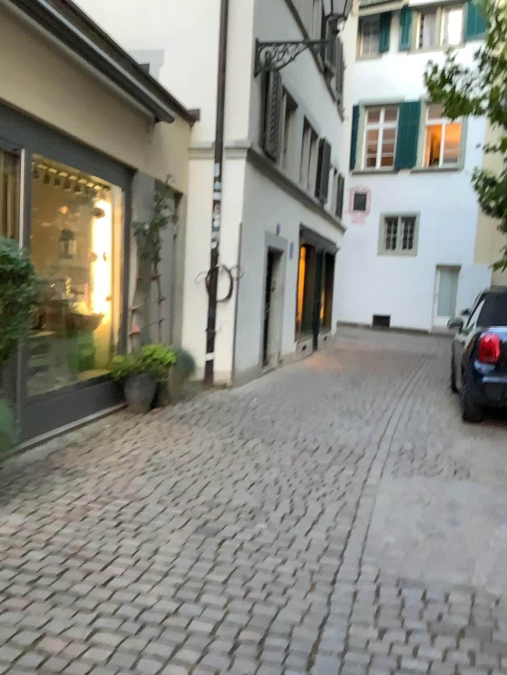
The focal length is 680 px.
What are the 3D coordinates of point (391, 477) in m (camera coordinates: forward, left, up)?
(4.58, -0.93, -0.95)

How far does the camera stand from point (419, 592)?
2887 millimetres

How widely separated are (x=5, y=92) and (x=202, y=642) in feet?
11.6

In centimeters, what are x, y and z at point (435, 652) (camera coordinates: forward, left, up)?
(241, -65, -113)

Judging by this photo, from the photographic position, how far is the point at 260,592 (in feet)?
9.29

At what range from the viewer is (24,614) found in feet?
8.30

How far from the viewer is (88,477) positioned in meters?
4.22

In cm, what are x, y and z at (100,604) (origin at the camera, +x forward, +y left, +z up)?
(262, 59, -103)

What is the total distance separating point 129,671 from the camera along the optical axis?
220 cm

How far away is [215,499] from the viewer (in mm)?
3941

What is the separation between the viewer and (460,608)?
9.00 feet

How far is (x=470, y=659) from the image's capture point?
2367 mm

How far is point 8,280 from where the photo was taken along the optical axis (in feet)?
11.5

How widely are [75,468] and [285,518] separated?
1498 millimetres
